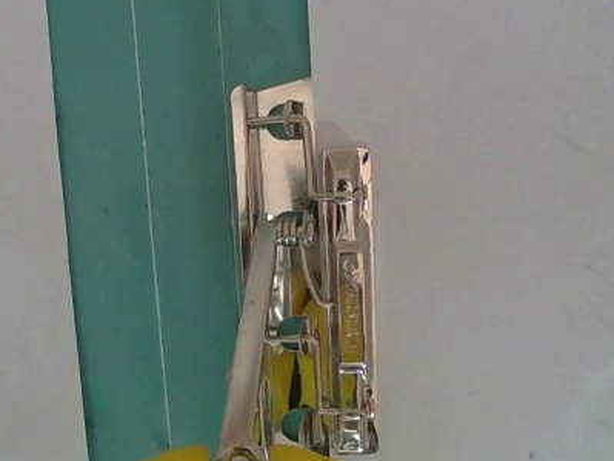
Query: Who is nearer to the camera, the metal clip lever near <257, 329> or the point at <560, 140>?
A. the metal clip lever near <257, 329>
B. the point at <560, 140>
Result: A
Query: What depth would a depth sensor at the camera report for the point at <90, 19>?
A. 0.14 m
B. 0.07 m
C. 0.04 m
Result: A
Query: The metal clip lever near <257, 329> from the point at <560, 140>, distance?
A. 0.16 m
B. 0.08 m
Result: B
